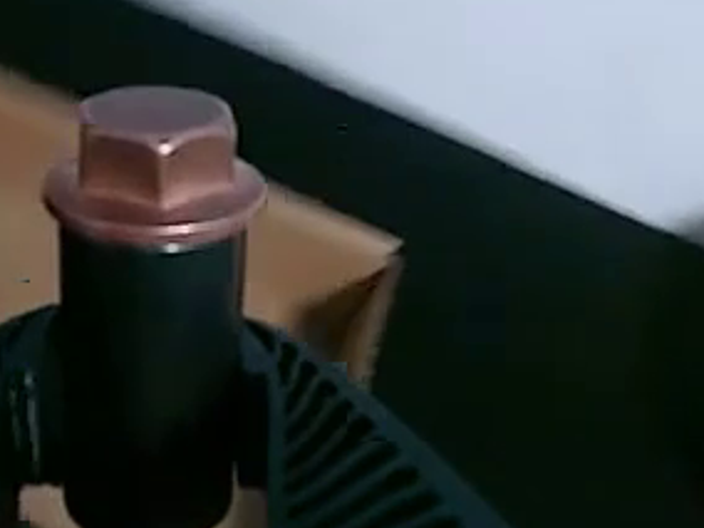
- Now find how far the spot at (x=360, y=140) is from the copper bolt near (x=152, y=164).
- ~30.0 centimeters
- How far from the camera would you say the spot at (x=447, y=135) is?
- ~43.6 centimeters
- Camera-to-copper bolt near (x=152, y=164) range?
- ~10.6 centimeters
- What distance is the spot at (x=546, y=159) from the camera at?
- ~43.0 centimeters
